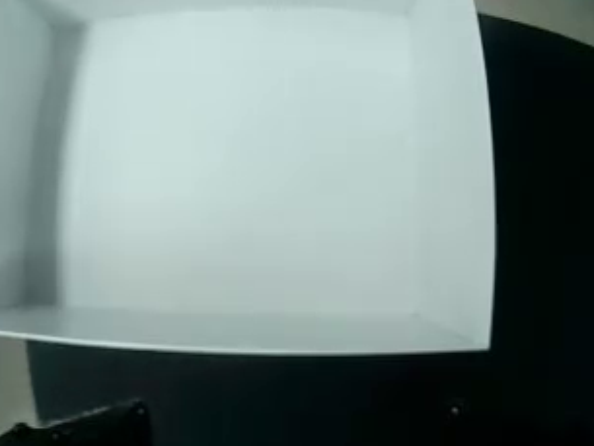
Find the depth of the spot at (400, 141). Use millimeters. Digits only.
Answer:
354
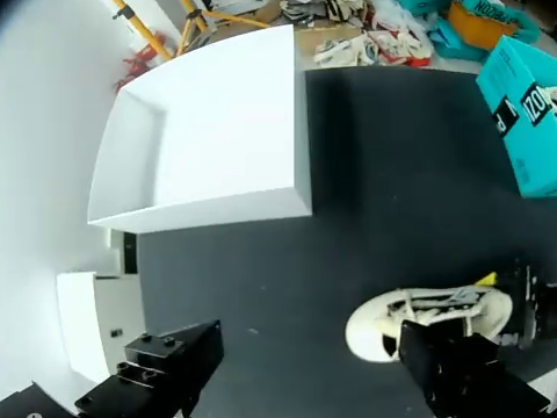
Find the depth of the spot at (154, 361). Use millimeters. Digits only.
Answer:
62
